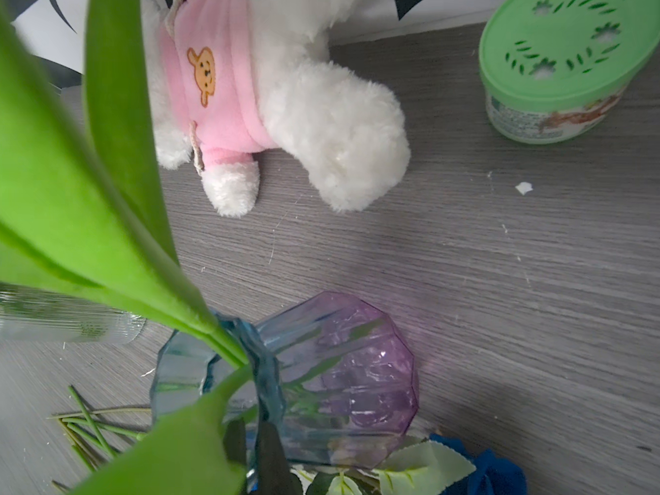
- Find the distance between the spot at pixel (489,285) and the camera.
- 8.6 in
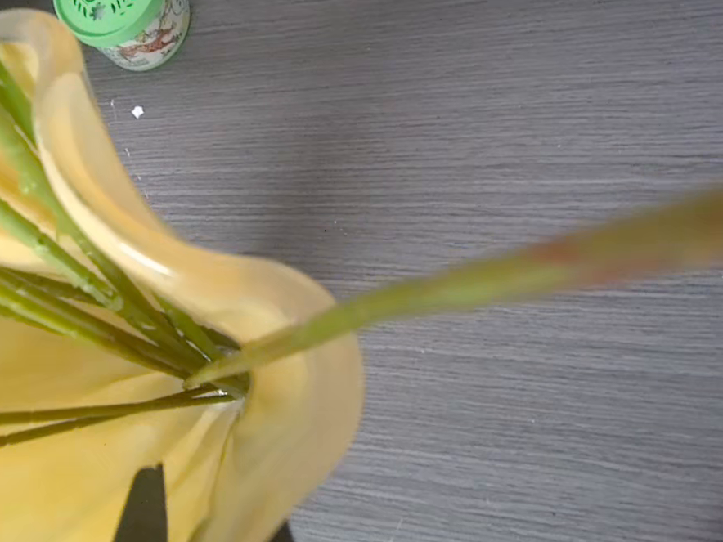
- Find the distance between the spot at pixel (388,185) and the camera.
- 12.0 in
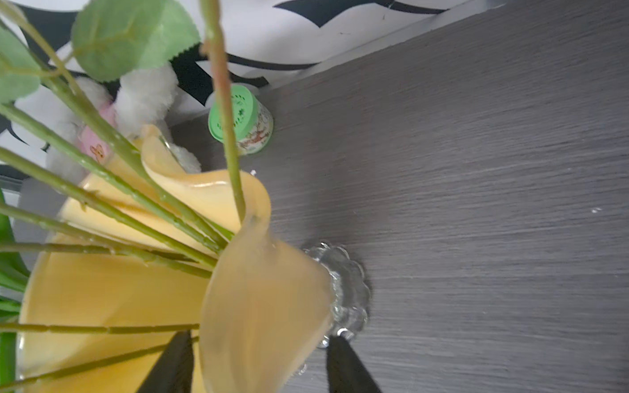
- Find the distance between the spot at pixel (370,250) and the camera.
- 11.9 in
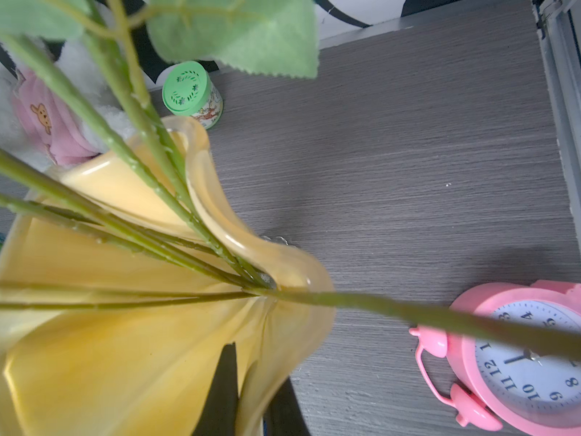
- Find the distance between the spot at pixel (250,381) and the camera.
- 2.9 in
